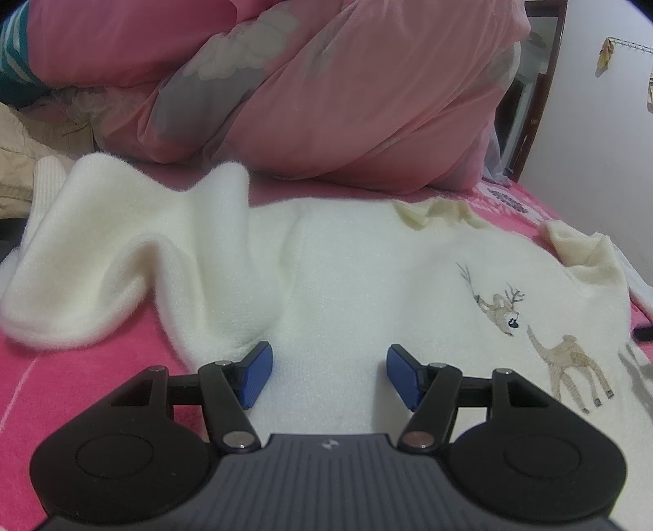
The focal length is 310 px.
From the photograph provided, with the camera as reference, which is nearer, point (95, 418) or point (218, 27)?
point (95, 418)

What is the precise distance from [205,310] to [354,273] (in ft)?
0.363

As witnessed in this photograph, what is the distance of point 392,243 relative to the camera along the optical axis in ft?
0.896

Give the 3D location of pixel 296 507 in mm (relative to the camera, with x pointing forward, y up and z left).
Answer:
(42, -39, 5)

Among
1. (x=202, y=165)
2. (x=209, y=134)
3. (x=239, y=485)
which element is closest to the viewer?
(x=239, y=485)

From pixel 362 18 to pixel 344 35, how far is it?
0.024 metres

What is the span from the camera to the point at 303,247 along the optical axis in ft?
0.752

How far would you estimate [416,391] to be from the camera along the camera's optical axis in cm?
10.5

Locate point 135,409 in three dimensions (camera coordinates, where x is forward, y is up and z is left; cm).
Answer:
(6.3, -3.4, 5.0)

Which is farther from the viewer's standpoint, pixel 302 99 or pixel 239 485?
pixel 302 99

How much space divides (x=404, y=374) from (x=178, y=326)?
110 mm

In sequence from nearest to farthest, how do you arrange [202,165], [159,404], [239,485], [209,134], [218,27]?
[239,485] → [159,404] → [218,27] → [209,134] → [202,165]

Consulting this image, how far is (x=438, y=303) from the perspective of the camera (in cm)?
21.4

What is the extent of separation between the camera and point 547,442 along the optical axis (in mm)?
49

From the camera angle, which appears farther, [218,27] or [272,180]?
[272,180]

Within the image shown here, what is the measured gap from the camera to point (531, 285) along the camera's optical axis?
28.2cm

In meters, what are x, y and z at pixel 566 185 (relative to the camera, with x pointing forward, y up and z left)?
(1.321, 0.554, -1.385)

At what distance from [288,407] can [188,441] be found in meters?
0.078

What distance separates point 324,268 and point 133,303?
5.09 inches

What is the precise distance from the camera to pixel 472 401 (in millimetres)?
91

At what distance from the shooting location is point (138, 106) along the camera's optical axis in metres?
0.261

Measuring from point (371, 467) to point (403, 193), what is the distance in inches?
16.67

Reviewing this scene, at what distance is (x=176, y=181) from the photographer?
0.314 metres
